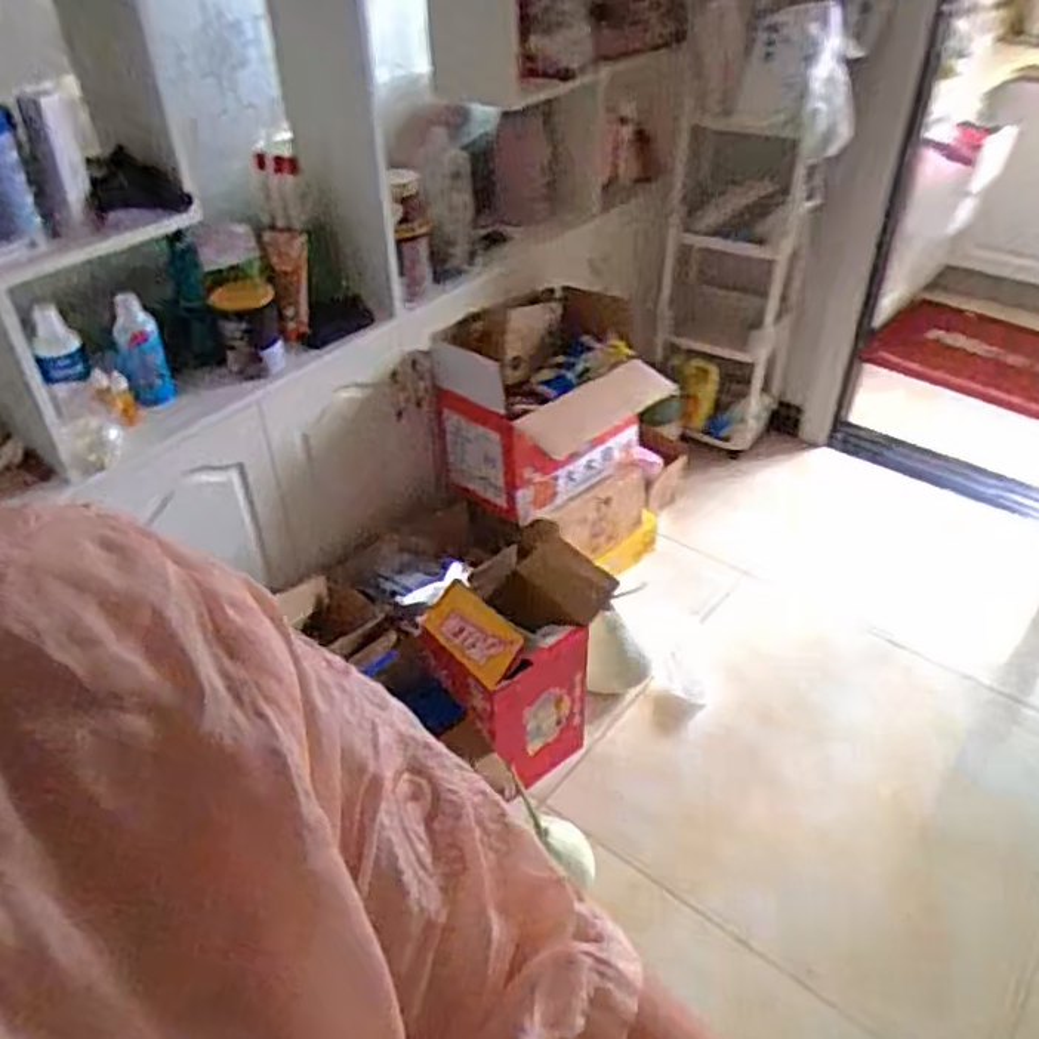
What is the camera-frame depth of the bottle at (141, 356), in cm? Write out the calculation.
Opposite edges: (121, 292), (156, 406)
Actual size across the line of sight ~ 16.9 cm
Size in the image = sqrt((156 - 121)**2 + (406 - 292)**2) = 119 px
Focal length ~ 870 px
Depth = focal length * actual size / size in the image = 870 * 16.9 / 119 = 123.6 cm
